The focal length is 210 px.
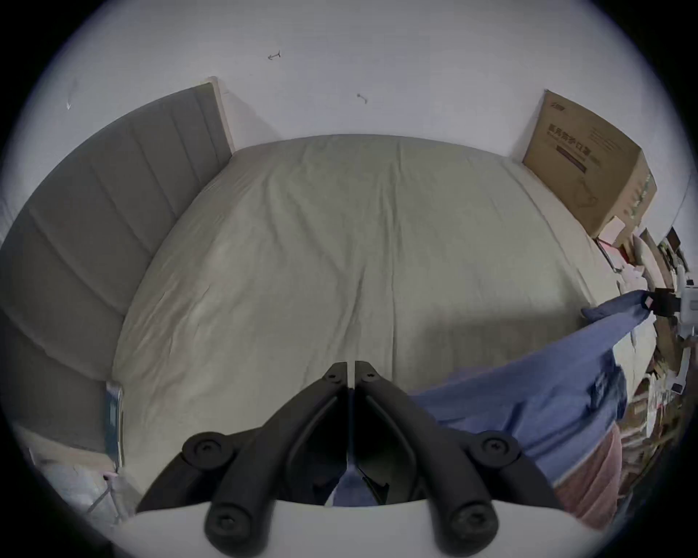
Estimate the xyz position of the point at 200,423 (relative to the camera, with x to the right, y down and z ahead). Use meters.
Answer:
(-0.194, 0.188, 0.181)

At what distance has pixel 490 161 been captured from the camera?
0.642 meters

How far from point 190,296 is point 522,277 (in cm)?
60.9

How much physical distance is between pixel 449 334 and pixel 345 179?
0.420m

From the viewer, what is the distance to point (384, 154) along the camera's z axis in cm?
58.3

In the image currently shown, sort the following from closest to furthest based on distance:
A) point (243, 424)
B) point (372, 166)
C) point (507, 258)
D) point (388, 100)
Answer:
1. point (243, 424)
2. point (507, 258)
3. point (372, 166)
4. point (388, 100)

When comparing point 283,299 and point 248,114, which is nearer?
point 283,299

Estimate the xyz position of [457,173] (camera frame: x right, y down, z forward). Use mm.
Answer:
(332, -327, 526)

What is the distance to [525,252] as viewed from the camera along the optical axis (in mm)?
344

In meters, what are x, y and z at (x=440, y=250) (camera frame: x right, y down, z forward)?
(0.160, -0.052, 0.340)

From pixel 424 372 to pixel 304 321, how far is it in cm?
16.7

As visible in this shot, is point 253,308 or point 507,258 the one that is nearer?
point 253,308

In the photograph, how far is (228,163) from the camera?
0.653 meters

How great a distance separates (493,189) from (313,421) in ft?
2.312

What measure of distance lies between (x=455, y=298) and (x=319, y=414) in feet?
0.911

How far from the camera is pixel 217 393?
0.207m

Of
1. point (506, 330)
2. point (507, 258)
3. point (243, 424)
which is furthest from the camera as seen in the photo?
point (507, 258)

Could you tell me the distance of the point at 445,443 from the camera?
4.6 centimetres

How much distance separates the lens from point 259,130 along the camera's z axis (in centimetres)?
68.4

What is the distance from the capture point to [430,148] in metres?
0.646

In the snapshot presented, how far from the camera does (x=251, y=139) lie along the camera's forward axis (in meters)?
0.708

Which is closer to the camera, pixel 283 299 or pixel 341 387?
pixel 341 387

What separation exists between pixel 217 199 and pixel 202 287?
0.985 feet
